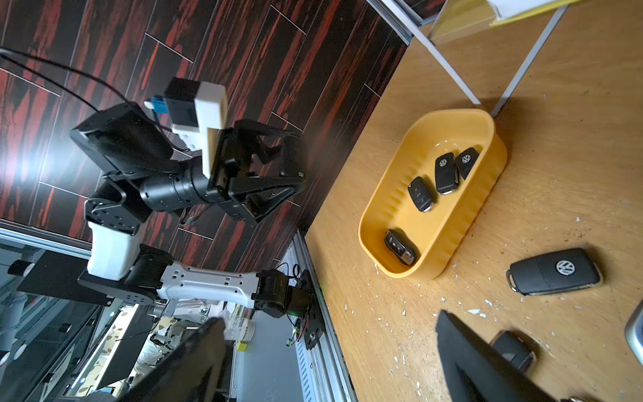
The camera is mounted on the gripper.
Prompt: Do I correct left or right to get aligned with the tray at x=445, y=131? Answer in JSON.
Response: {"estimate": "right"}

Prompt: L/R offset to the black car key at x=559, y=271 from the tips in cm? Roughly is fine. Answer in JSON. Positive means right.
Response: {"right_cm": 22}

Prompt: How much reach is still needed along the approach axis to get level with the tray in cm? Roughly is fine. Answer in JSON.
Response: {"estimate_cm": 33}

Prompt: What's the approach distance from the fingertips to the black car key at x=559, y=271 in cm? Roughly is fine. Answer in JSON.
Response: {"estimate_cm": 10}

